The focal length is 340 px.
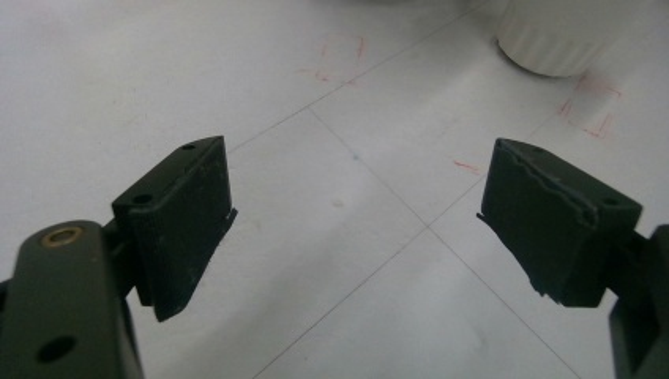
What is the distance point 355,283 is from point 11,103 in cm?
20.4

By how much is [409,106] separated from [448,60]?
0.160 ft

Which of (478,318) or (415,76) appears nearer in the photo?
(478,318)

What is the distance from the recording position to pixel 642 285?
0.060m

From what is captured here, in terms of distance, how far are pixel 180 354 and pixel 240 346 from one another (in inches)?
0.88

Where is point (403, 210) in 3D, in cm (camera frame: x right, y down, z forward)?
(3.2, 1.0, 16.3)

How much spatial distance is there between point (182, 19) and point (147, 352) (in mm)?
199

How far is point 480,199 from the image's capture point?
0.550 feet

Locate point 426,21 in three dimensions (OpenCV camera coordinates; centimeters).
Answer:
(6.3, -11.5, 23.3)

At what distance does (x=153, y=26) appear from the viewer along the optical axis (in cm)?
21.8

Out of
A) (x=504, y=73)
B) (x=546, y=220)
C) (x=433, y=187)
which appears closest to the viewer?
(x=546, y=220)

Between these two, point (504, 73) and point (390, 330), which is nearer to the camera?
point (390, 330)

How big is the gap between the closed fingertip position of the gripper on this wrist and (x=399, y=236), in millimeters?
61

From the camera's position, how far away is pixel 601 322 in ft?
0.463

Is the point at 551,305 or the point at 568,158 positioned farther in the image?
the point at 568,158

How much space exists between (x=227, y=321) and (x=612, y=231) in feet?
0.416

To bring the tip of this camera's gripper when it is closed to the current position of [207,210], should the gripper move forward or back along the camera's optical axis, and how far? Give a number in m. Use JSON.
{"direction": "back", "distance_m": 0.020}

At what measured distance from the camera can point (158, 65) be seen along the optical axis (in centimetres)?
20.2

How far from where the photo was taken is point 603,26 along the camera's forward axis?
17.3cm

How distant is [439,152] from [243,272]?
0.375 feet

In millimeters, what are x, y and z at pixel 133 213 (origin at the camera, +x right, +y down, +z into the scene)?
(-40, 5, 67)

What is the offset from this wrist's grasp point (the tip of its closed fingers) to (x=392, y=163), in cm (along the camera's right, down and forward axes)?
(2.5, -0.9, 6.8)

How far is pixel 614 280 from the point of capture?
67 millimetres

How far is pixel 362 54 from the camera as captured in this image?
21.4cm

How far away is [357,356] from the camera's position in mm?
131

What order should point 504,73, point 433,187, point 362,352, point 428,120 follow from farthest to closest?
point 504,73, point 428,120, point 433,187, point 362,352

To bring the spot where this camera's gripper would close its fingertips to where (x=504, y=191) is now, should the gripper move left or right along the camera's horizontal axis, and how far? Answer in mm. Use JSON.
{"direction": "right", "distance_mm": 41}
